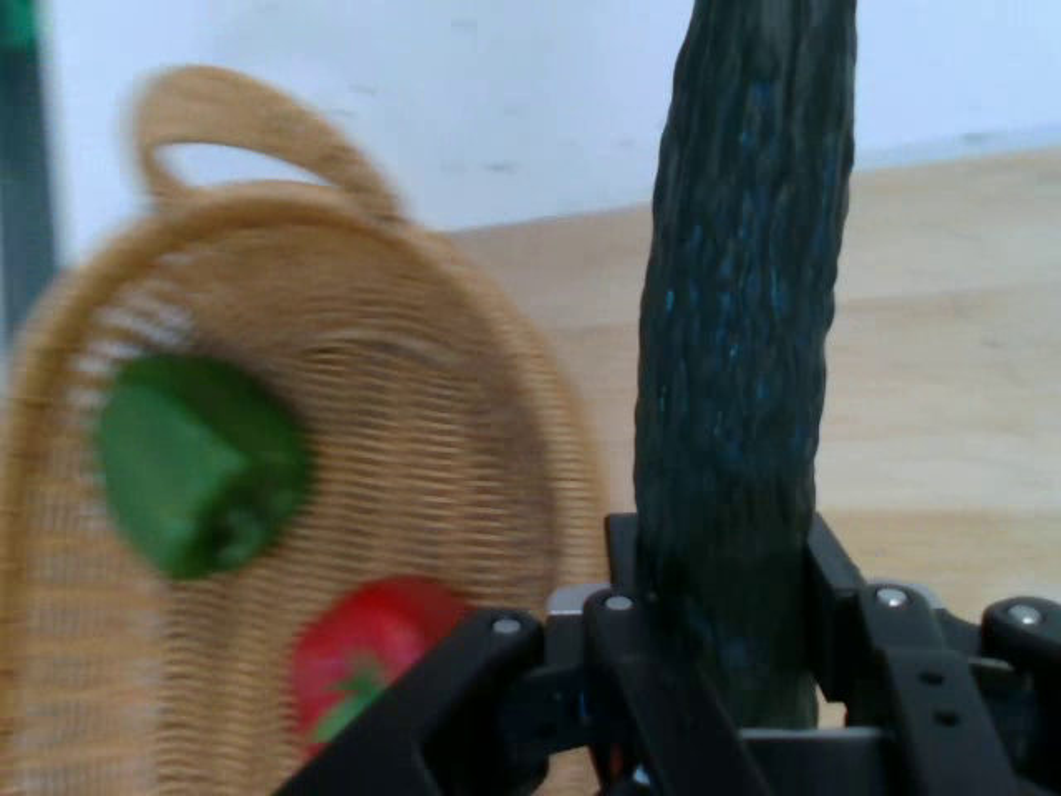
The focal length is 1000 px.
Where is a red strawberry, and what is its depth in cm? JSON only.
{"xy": [373, 645], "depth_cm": 33.7}
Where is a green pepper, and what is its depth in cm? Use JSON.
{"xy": [199, 465], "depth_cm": 36.8}
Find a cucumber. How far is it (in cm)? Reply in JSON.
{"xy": [746, 330], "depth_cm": 14.1}
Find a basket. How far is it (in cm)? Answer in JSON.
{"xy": [431, 431], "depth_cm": 40.3}
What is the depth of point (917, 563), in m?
0.342
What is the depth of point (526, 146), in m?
0.421
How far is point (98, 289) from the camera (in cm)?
39.5
